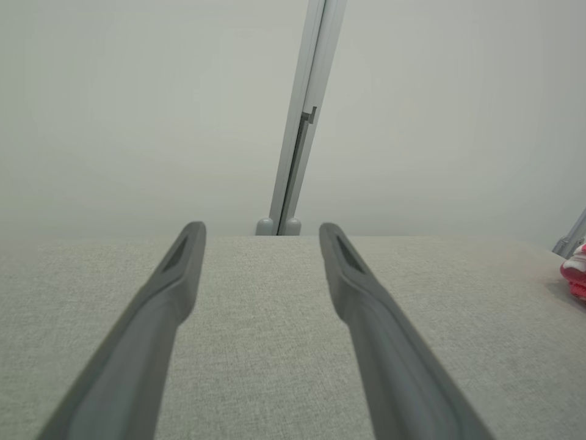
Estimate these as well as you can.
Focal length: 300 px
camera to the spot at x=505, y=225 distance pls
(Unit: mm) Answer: 946 mm
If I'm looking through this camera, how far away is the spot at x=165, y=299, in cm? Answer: 7.2 cm
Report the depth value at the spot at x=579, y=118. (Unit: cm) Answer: 81.5 cm
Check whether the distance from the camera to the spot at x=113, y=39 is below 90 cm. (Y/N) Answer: Y
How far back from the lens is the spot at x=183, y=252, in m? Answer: 0.086 m
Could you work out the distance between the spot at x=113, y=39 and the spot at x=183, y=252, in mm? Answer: 551 mm
